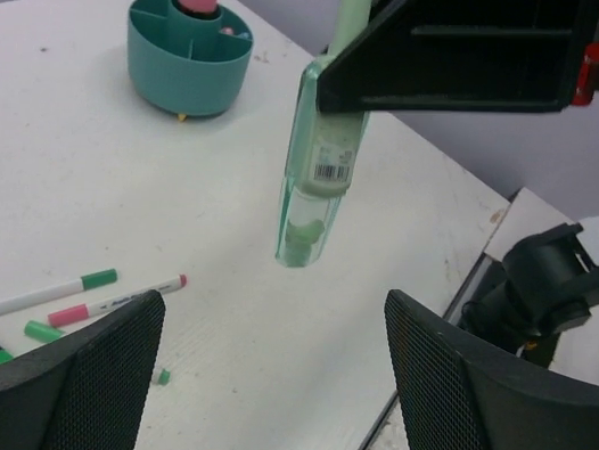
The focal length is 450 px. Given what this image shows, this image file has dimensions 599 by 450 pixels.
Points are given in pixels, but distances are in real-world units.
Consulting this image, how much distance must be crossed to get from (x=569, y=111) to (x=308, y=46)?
43.8cm

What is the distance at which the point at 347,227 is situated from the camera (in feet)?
1.786

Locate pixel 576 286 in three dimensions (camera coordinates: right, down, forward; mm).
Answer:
(240, 53, 382)

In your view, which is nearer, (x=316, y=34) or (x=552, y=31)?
(x=552, y=31)

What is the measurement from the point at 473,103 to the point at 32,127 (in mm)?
494

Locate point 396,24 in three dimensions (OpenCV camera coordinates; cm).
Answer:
(3.0, -6.2, 13.9)

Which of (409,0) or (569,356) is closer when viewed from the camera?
(409,0)

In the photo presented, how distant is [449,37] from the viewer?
143 mm

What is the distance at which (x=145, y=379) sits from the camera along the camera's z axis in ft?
0.416

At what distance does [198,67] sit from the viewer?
0.501m

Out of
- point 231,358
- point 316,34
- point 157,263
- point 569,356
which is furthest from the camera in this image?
point 316,34

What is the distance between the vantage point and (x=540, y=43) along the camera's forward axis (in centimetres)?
14.3

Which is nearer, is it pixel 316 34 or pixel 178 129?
pixel 178 129

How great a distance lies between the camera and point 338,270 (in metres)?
0.498

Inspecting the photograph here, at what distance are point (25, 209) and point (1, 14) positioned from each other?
0.333m

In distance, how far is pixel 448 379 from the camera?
8.9cm

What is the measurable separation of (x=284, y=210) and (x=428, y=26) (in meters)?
0.079

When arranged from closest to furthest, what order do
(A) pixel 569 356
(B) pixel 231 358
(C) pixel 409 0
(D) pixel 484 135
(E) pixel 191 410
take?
1. (C) pixel 409 0
2. (E) pixel 191 410
3. (B) pixel 231 358
4. (A) pixel 569 356
5. (D) pixel 484 135

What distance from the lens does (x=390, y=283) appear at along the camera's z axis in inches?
20.10

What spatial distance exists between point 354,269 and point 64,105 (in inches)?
15.35

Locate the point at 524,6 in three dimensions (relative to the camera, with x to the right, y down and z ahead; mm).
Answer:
(71, -69, 143)

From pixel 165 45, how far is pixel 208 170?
160 millimetres

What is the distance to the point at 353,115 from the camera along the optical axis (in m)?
0.152
